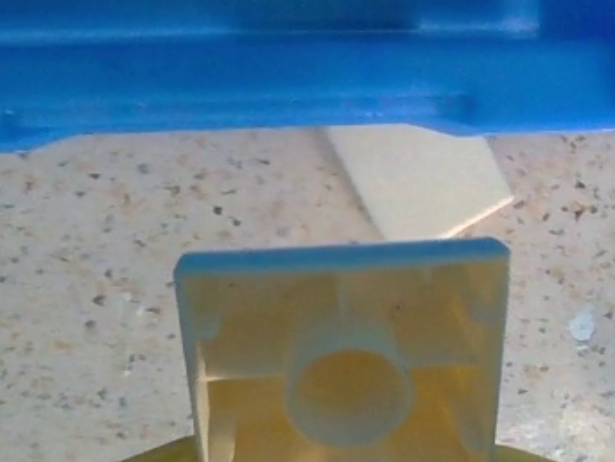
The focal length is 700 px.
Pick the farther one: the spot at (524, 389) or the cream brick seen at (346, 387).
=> spot at (524, 389)
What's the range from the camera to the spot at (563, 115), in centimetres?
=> 11.6
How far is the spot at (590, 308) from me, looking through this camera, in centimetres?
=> 18.7
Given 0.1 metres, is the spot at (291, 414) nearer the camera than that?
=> Yes
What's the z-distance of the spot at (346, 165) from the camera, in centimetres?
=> 15.6
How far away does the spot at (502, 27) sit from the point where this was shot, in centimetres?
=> 15.8
